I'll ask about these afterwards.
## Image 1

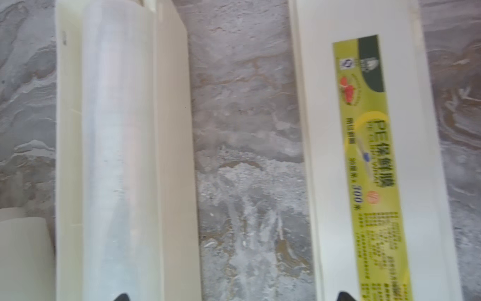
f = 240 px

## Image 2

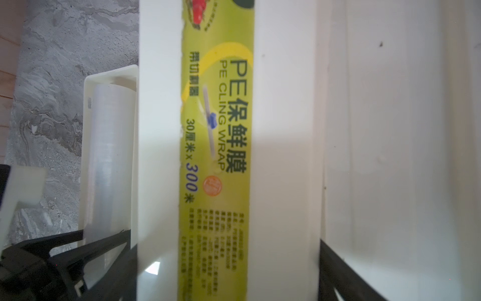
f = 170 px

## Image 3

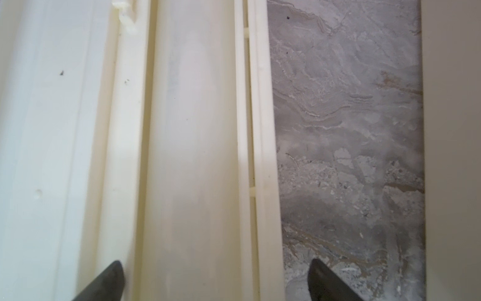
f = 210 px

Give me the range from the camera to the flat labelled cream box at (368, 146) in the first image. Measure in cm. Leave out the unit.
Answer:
17.3
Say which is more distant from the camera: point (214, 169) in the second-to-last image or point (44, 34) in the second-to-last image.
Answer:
point (44, 34) in the second-to-last image
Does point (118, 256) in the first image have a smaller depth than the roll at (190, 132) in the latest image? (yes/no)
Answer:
no
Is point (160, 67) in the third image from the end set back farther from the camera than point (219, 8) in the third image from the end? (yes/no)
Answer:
no
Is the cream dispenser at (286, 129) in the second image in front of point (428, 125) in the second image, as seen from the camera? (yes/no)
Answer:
yes
